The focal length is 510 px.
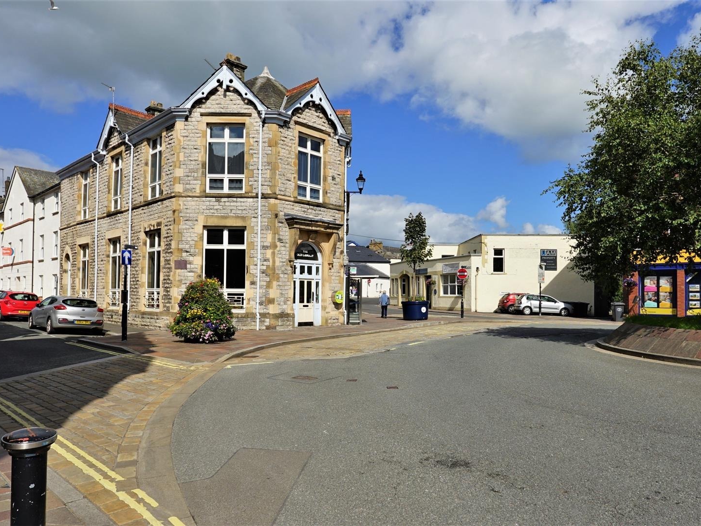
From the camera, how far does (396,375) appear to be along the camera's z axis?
9587 millimetres

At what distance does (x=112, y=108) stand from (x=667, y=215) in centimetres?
2377

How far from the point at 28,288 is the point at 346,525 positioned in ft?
138

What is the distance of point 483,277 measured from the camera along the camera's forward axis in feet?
132

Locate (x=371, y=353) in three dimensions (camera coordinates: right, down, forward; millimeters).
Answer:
(535, 2331, 13170)

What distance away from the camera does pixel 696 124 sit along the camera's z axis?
12392mm

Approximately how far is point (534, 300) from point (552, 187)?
22390 mm

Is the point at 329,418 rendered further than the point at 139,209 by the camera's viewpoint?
No

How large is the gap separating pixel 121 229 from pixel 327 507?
22807 mm

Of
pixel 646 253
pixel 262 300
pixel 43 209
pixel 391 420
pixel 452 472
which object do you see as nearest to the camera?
pixel 452 472

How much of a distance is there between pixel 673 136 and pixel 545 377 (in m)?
8.28

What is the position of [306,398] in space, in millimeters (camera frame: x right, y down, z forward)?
(-656, 2025, 7692)

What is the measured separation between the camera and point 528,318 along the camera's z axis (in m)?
32.2

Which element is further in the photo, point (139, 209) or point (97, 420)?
point (139, 209)

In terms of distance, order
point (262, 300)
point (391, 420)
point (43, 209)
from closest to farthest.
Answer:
point (391, 420) < point (262, 300) < point (43, 209)

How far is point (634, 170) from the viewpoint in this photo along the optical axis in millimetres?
14330

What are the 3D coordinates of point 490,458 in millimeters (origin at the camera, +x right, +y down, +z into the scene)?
(1341, 1867, 4875)

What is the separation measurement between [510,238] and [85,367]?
3530 centimetres

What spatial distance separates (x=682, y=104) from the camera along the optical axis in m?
14.7

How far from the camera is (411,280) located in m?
51.0

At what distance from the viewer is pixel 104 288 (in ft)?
83.8

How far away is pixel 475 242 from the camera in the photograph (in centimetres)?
4326

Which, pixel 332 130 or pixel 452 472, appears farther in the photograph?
pixel 332 130
